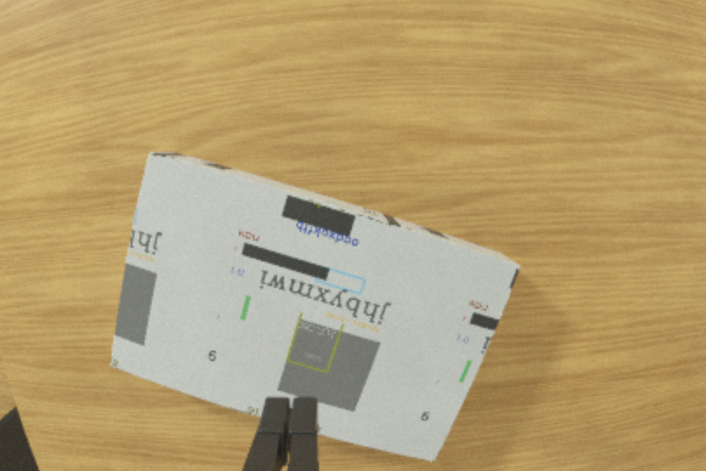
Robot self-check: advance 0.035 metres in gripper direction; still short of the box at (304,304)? Yes
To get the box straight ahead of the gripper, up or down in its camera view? Up
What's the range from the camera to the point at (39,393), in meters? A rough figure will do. 0.31 metres
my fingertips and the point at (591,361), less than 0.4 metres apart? Yes
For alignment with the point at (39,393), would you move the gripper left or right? Left
